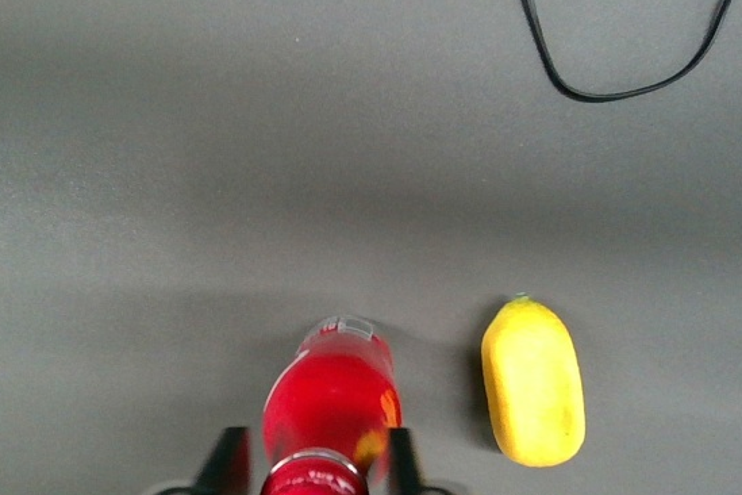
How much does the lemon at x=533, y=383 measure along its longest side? Best guess, 8.4 cm.
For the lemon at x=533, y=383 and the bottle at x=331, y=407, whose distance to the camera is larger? That's the lemon.
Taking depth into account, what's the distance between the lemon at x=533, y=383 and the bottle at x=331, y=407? I'd say 13.2 cm.
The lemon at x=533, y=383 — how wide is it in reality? It's about 4.5 cm across.
